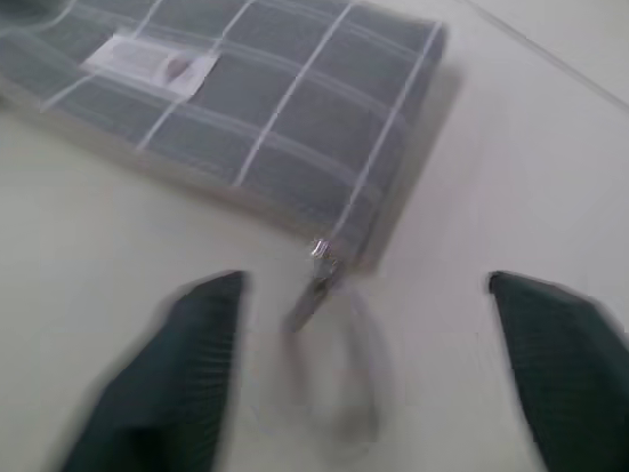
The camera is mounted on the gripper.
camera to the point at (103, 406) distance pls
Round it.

It's 6cm away.

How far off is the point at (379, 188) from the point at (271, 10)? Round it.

Around 11cm, point to point.

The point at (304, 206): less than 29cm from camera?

Yes

